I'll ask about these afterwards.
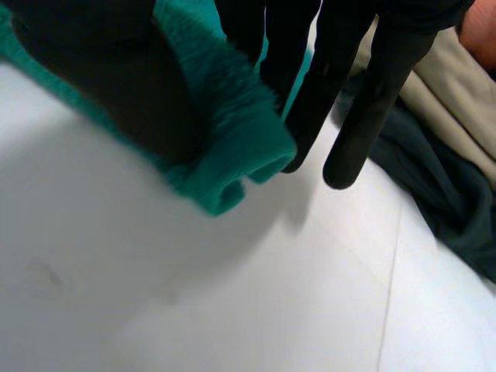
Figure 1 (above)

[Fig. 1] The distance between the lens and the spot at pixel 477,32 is 186 mm.
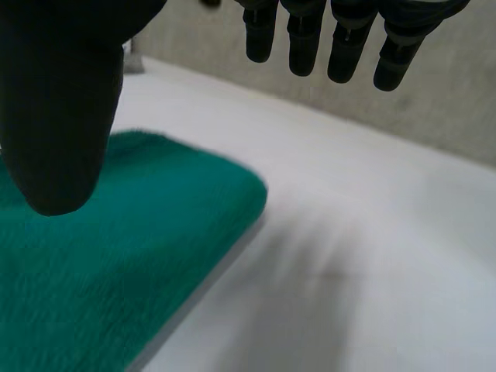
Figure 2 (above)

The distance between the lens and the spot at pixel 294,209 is 310 mm.
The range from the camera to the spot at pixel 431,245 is 298 mm.
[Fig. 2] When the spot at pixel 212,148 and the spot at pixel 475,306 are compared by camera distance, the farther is the spot at pixel 212,148.
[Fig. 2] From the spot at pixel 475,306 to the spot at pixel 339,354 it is 135 mm.
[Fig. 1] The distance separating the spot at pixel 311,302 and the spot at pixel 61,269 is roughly 94 mm.
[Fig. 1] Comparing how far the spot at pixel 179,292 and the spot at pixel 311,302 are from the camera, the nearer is the spot at pixel 179,292.
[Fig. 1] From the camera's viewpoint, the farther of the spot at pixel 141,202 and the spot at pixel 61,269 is the spot at pixel 141,202.
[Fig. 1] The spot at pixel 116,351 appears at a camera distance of 82 mm.
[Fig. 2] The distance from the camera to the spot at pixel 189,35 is 823 mm.
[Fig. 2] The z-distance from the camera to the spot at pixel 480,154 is 582 mm.
